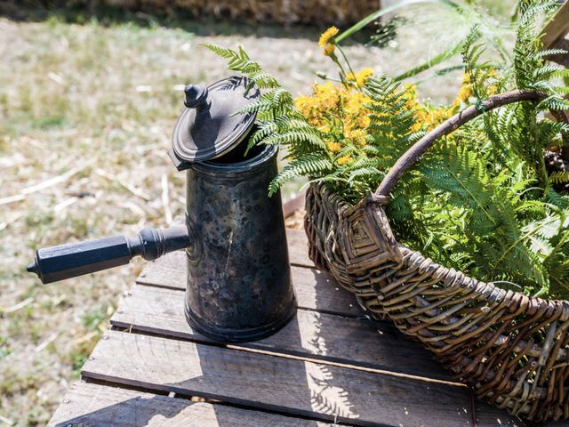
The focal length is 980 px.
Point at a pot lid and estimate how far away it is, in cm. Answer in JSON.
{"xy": [213, 119], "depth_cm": 95.1}
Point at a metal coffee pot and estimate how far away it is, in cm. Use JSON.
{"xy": [212, 226], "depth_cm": 97.7}
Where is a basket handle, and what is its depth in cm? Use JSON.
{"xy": [448, 130], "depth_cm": 91.6}
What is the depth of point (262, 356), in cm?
102.4
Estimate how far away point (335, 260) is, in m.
0.96
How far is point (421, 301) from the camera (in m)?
0.90
